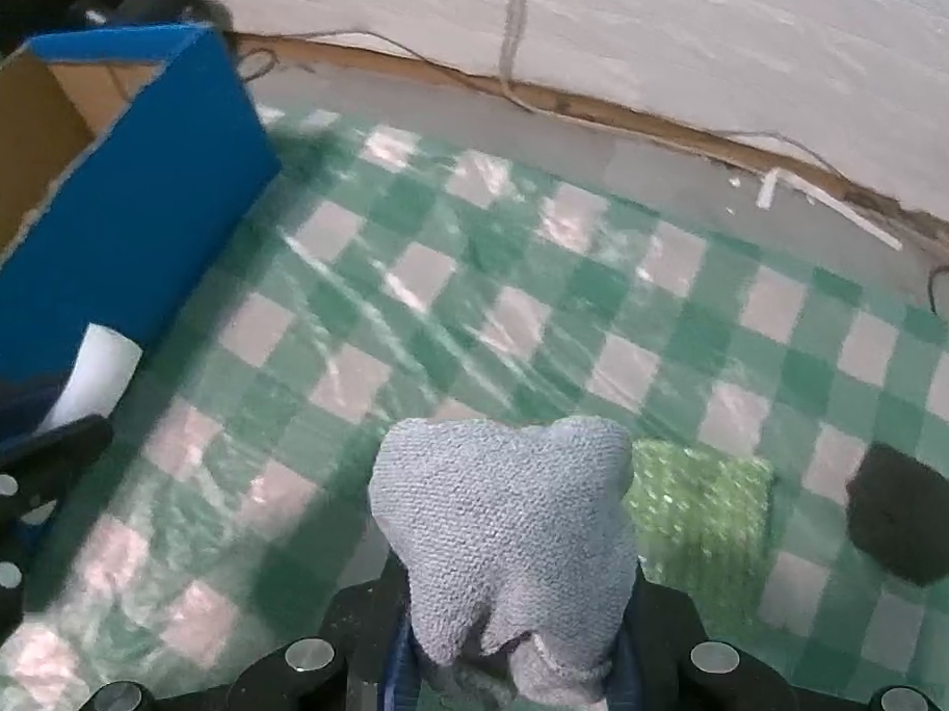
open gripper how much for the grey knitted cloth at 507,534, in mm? 36 millimetres.
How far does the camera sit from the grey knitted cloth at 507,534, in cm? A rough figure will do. 9 centimetres.
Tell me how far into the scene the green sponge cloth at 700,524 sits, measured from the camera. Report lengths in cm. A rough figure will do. 27 centimetres.
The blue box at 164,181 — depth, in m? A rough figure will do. 0.27 metres.
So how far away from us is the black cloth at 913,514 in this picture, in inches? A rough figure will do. 9 inches.
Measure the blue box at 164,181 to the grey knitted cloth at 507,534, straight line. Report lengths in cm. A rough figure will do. 28 centimetres.
